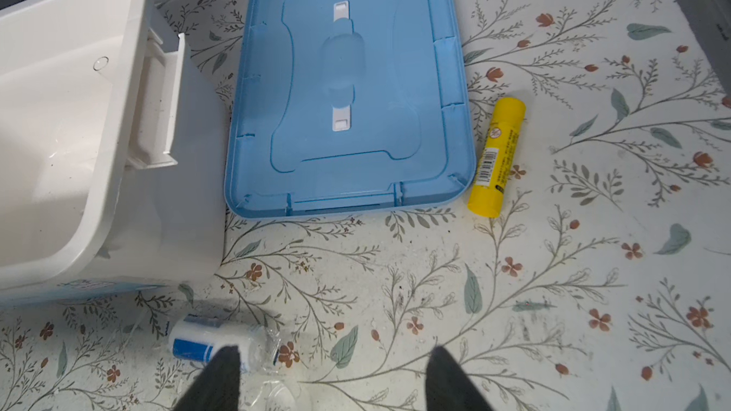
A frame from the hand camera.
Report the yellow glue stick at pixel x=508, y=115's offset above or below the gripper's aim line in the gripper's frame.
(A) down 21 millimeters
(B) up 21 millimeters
(A)
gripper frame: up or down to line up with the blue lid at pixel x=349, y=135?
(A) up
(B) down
(B)
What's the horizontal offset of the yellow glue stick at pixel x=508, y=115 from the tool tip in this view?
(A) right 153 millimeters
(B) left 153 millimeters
(A)
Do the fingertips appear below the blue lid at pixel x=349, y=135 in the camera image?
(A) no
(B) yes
(B)
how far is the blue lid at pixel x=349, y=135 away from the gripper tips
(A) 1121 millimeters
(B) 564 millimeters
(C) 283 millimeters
(C)
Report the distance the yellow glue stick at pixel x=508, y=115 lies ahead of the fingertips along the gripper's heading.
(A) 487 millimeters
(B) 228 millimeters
(B)
